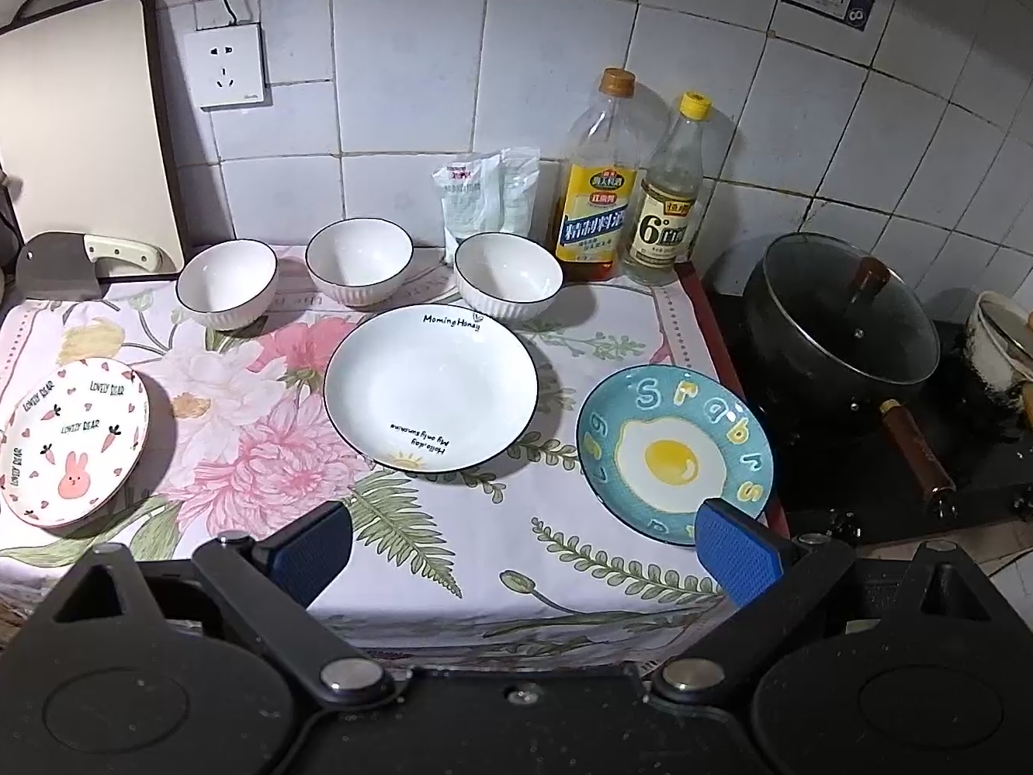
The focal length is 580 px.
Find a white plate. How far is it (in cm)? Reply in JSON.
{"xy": [431, 389], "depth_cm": 56.9}
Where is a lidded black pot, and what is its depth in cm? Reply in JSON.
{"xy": [840, 325], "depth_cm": 55.5}
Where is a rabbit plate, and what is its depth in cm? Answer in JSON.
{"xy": [74, 443], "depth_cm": 46.5}
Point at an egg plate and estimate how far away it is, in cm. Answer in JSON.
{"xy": [674, 450], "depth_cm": 55.1}
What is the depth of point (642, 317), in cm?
67.4
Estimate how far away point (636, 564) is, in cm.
47.7
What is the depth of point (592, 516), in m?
0.503
